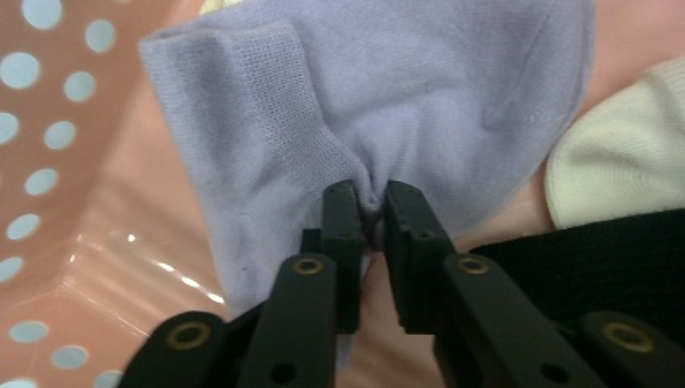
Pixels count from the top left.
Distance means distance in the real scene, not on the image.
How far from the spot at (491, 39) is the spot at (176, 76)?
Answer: 7.6 cm
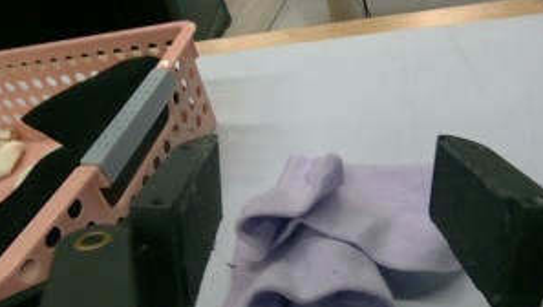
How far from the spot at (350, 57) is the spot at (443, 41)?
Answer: 8.0 cm
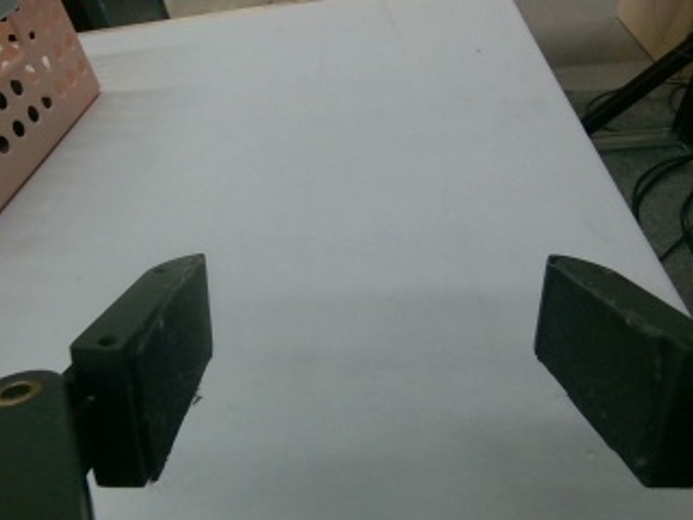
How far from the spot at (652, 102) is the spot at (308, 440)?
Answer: 157.9 cm
